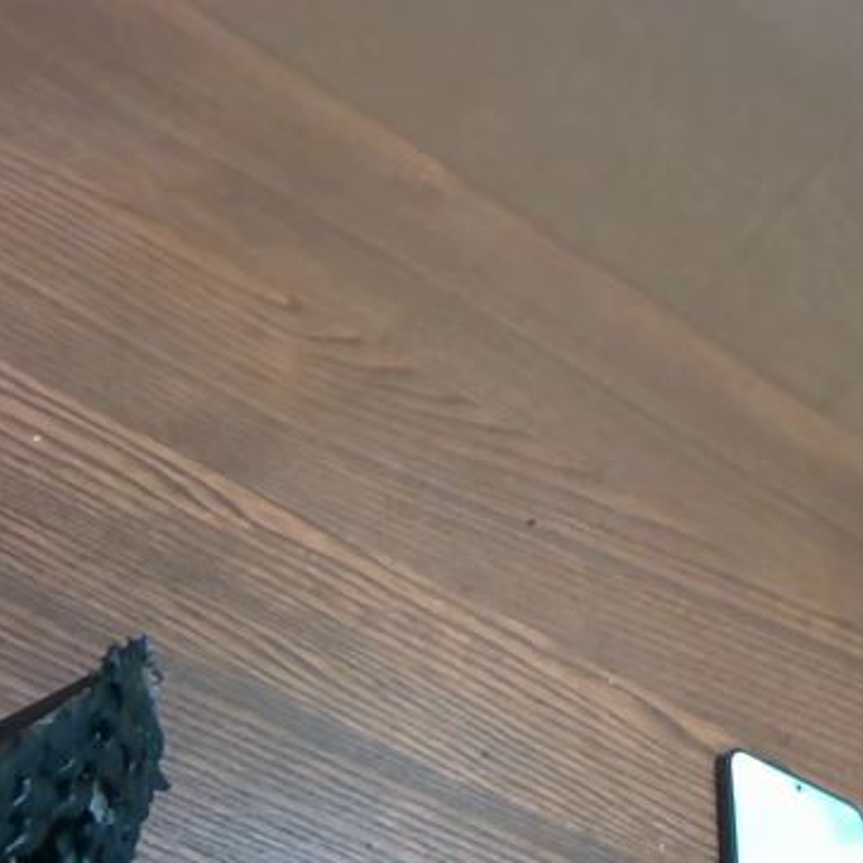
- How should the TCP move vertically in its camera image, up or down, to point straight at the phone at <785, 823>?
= down
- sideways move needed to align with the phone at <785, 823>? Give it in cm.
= 10.1 to the right
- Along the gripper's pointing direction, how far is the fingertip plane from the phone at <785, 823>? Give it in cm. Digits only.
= 14.0
